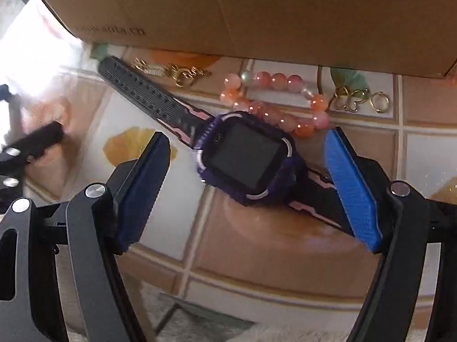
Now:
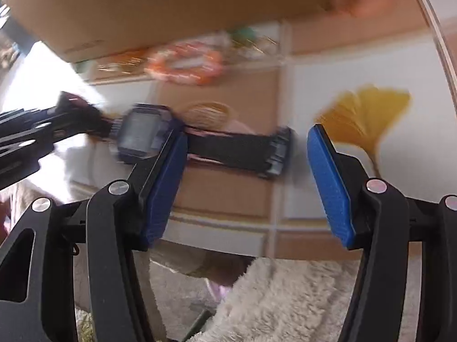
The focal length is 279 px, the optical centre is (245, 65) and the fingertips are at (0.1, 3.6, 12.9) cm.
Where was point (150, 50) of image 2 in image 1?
[215, 63]
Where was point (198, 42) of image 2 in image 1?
[293, 74]
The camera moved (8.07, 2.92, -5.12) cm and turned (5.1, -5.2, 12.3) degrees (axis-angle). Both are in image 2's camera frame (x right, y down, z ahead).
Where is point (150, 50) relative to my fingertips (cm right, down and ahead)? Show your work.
Match in image 1: (215, 63)
Lens distortion: small
Corrected for the turn = (215, 63) rotated by (-5.1, 5.2, -12.3) degrees = (243, 91)
Shift in x = 243 - 150 = 93 px
Pixels from centre = 243 - 245 = -2 px
Depth = (focal length · move right - pixels from centre · move ahead) / shift = (279 · 8.07 - (-2) · (-5.12)) / 93 = (2251.53 - 10.24) / 93 = 2241.29 / 93 = 24.1 cm
Right of the camera ≈ -8.5 cm
Down from the camera ≈ -1.3 cm
Offset = (right, down, depth) - fingertips = (-8.5, -1.3, 24.1) - (0.1, 3.6, 12.9) = (-8.6, -4.9, 11.2) cm
Between the fingers? no
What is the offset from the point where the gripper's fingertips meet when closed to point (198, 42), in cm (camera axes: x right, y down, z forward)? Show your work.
Match in image 1: (293, 74)
Lens distortion: small
Corrected for the turn = (293, 74) rotated by (-5.1, 5.2, -12.3) degrees = (323, 86)
Shift in x = 323 - 198 = 125 px
Pixels from centre = 323 - 245 = 78 px
Depth = (focal length · move right - pixels from centre · move ahead) / shift = (279 · 8.07 - 78 · (-5.12)) / 125 = (2251.53 - (-399.36)) / 125 = 2650.89 / 125 = 21.2 cm
Right of the camera = (x - centre x) · depth / focal length = (198 - 245) · 21.2 / 279 = -3.6 cm
Down from the camera = (y - centre y) · depth / focal length = (42 - 65) · 21.2 / 279 = -1.7 cm
Offset = (right, down, depth) - fingertips = (-3.6, -1.7, 21.2) - (0.1, 3.6, 12.9) = (-3.7, -5.3, 8.3) cm
Between the fingers? no
